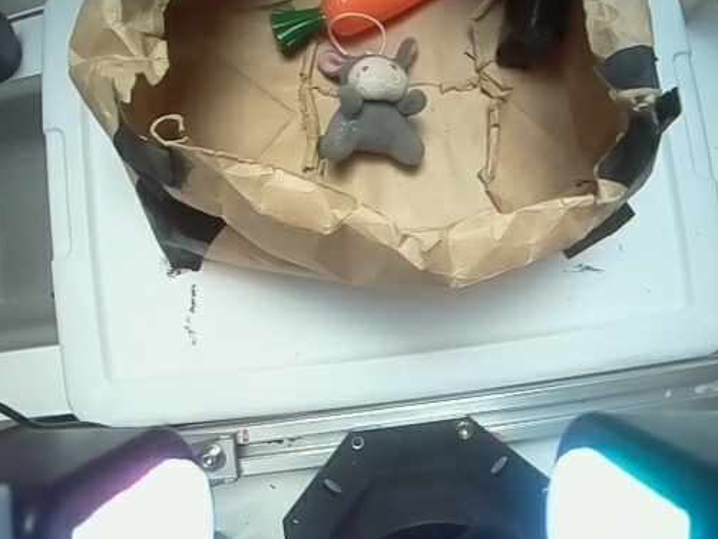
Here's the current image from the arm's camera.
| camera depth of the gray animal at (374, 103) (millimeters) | 269 |
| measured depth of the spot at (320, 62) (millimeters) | 291 |
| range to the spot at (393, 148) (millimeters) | 279 |
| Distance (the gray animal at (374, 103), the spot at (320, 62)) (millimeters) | 51 |
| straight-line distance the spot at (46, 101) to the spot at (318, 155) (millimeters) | 186 |
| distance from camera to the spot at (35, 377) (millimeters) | 297 |
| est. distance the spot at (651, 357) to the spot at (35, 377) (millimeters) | 387 |
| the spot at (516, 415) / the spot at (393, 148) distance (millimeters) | 172 |
